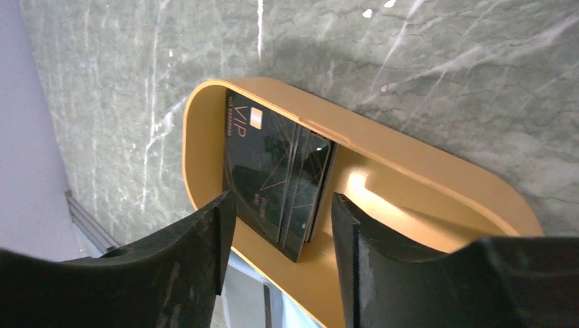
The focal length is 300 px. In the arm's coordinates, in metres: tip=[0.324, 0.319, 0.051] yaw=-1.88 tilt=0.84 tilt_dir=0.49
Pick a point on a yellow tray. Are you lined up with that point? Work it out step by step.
Yellow tray: pixel (475, 208)
Where the gripper would land if lowered straight down: (304, 189)
Error right in the image ≈ 0.081 m
Error up in the image ≈ 0.022 m (measured in the arm's xy plane; from this camera angle, the point appears below the landing spot)
Image right, in the arm's axes = (cos(yaw), sin(yaw)) = (cos(-1.88), sin(-1.88)) = (-0.304, -0.953)
Image up, in the arm's axes = (-sin(yaw), cos(yaw)) = (0.953, -0.304)
Move = error right × image right + error up × image up = 0.081 × (-0.304, -0.953) + 0.022 × (0.953, -0.304) = (-0.004, -0.084) m
New position = tip + move = (0.324, 0.319) + (-0.004, -0.084) = (0.320, 0.235) m
Distance to move = √((-0.004)² + (-0.084)²) = 0.084 m
Lined up (within 0.02 m)? 0.084 ≥ 0.02, so no
